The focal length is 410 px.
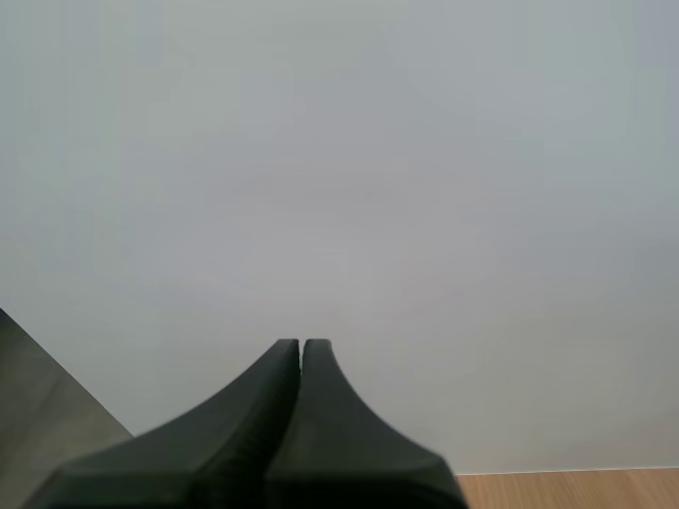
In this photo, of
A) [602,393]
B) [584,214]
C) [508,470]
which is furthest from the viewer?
[508,470]

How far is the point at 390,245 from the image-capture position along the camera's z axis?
10.10 inches

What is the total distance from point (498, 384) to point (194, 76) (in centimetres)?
33.3

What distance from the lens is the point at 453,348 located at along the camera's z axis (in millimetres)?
327

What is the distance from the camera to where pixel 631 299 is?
291 mm

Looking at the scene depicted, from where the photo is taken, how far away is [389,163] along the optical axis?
8.65 inches

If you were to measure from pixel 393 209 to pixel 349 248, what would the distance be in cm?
3.9

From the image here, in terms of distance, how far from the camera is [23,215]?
0.239 metres

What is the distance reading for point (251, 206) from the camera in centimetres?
23.7

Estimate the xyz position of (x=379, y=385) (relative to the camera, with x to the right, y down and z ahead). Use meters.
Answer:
(0.029, 0.118, 0.363)

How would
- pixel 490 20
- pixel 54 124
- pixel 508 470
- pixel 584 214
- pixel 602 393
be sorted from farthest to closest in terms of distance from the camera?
pixel 508 470 > pixel 602 393 > pixel 584 214 > pixel 54 124 > pixel 490 20

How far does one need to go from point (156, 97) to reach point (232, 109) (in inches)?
1.41

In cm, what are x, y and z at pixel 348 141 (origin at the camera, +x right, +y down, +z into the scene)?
(0.1, -5.7, 21.1)

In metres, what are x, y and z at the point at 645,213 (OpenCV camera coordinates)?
(0.177, -0.023, 0.241)

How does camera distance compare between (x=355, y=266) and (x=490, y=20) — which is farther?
(x=355, y=266)

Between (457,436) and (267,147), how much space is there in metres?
0.363

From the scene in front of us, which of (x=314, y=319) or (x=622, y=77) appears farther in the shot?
(x=314, y=319)

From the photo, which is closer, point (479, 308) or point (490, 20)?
point (490, 20)

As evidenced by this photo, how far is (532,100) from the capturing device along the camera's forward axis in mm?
198

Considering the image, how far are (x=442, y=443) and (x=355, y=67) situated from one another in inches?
15.64

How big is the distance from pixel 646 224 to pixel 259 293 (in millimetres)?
248

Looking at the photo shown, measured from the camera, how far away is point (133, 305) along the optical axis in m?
0.292

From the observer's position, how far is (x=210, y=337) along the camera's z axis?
1.037 feet
